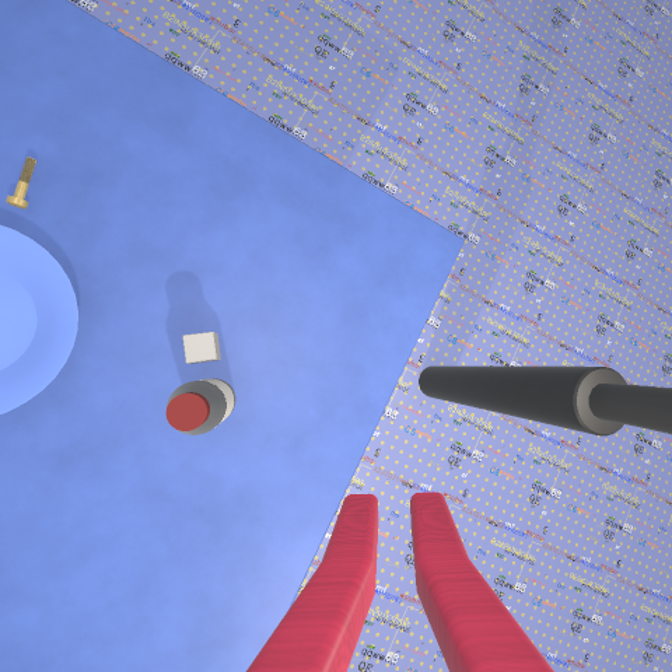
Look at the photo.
**Question:** Fingertips to the spot at (x=270, y=409): how far? Reply in plain English.
**Answer:** The Euclidean distance from the gripper fingertips to the spot at (x=270, y=409) is 377 mm.

**Question:** how far left-right is the cube near (x=200, y=347) relative to the hand
Reply in plain English.
**Answer:** I need to move sideways to line up with the cube near (x=200, y=347), and the move is 189 mm left.

**Question:** Compute the lateral displacement of the bottle near (x=200, y=405) from the center of the fingertips. Reply in plain English.
**Answer:** The side-to-side move that centers the gripper on the bottle near (x=200, y=405) is 153 mm left.

**Question:** Relative to my fingertips, how far to the side is the spot at (x=297, y=254)? Reply in plain English.
**Answer:** Laterally, the spot at (x=297, y=254) lies away from the gripper tips by 106 mm left.

**Question:** Am I supposed to move up or down in my camera frame to point at the spot at (x=297, y=254)? Reply in plain English.
**Answer:** Per the wrist feed, pointing the jaws at the spot at (x=297, y=254) needs a move up.

**Question:** What is the lateral distance, with direction, from the gripper tips to the spot at (x=200, y=352)? Reply in plain English.
**Answer:** The arm's lateral step to align the jaws with the spot at (x=200, y=352) is 189 mm left.

